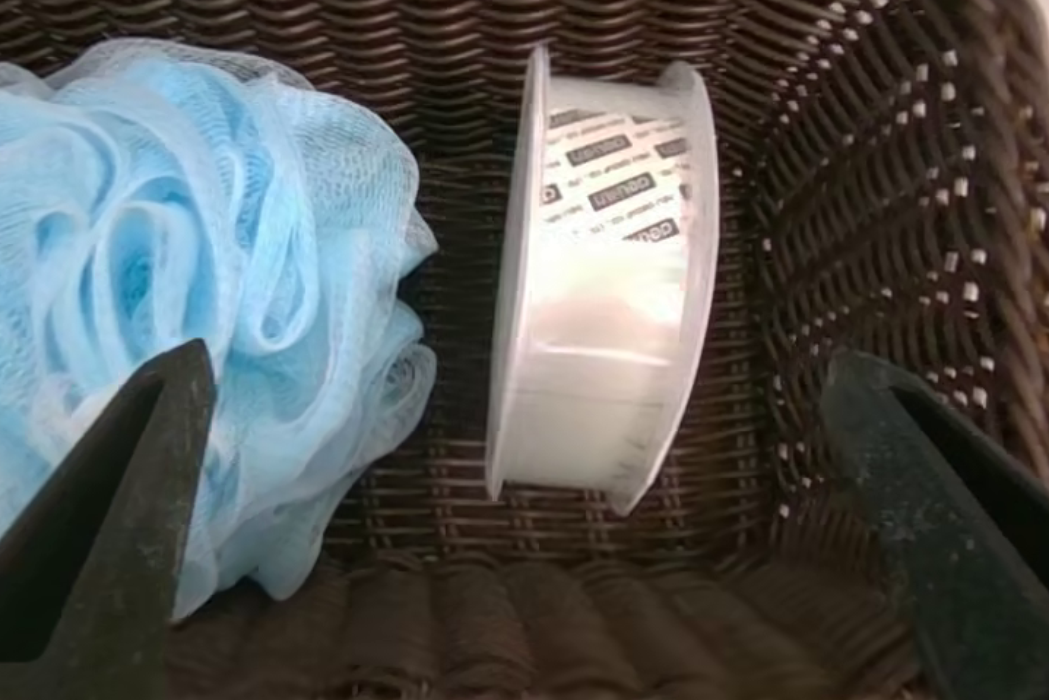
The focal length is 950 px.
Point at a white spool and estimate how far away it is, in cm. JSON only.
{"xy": [611, 225], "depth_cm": 19.7}
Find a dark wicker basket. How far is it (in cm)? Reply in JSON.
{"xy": [520, 639], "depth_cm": 21.1}
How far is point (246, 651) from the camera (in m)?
0.209
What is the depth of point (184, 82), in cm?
19.3
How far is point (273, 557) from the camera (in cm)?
21.9
